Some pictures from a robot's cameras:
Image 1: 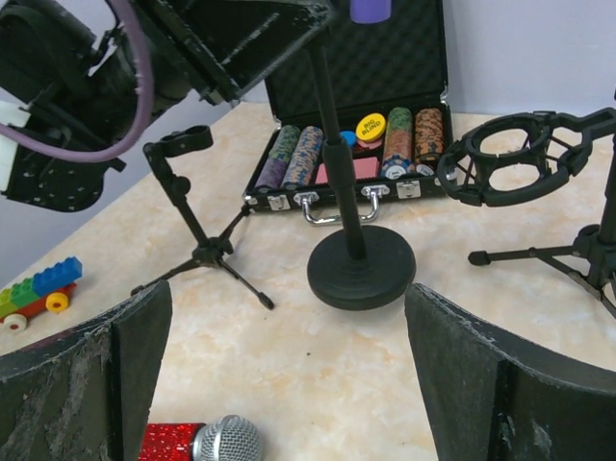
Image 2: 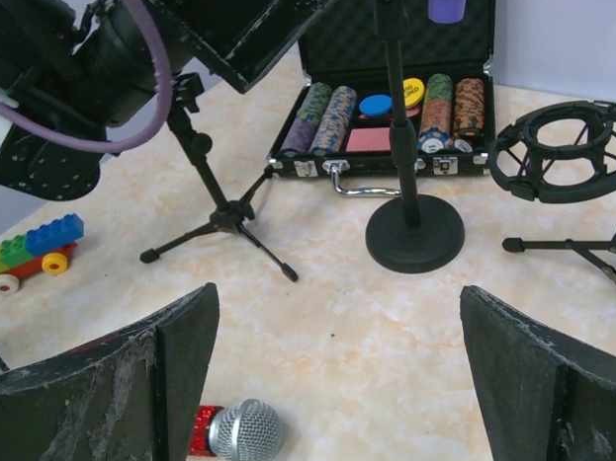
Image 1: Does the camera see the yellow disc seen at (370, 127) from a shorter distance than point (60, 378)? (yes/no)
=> no
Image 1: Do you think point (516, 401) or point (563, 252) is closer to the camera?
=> point (516, 401)
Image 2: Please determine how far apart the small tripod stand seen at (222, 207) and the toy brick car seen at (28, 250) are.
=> 26.0 centimetres
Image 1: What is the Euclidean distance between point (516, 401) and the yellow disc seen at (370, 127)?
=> 62.6 centimetres
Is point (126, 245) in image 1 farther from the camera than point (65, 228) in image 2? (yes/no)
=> yes
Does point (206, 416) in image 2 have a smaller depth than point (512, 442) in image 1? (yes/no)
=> no
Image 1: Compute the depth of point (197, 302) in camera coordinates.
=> 52.7 centimetres
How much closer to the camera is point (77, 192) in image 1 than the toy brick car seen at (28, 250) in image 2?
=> 23.9 centimetres
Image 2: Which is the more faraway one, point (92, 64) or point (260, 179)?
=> point (260, 179)
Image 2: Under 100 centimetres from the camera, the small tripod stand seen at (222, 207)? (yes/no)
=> yes
